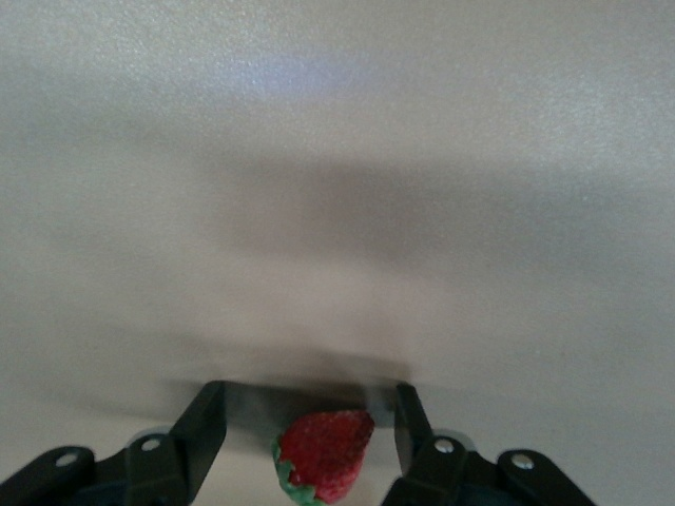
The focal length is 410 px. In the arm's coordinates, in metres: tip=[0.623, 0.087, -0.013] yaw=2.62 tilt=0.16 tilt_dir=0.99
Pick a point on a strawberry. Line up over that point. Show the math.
Strawberry: at (320, 453)
Going straight down, the gripper lands at: (313, 403)
Offset right in the picture ≈ 0.004 m
Offset up in the picture ≈ 0.005 m, ignoring height (the point only appears below the landing spot because of the viewpoint)
Picture right, in the arm's axes = (cos(yaw), sin(yaw)) = (cos(2.62), sin(2.62)) = (-0.867, 0.498)
Picture up, in the arm's axes = (-sin(yaw), cos(yaw)) = (-0.498, -0.867)
Move = offset right × picture right + offset up × picture up = 0.004 × (-0.867, 0.498) + 0.005 × (-0.498, -0.867) = (-0.006, -0.002) m
Goal = tip + move = (0.623, 0.087) + (-0.006, -0.002) = (0.617, 0.085) m
Length of the move = √((-0.006)² + (-0.002)²) = 0.006 m
Lined up already (within 0.02 m)? 0.006 < 0.02, so yes
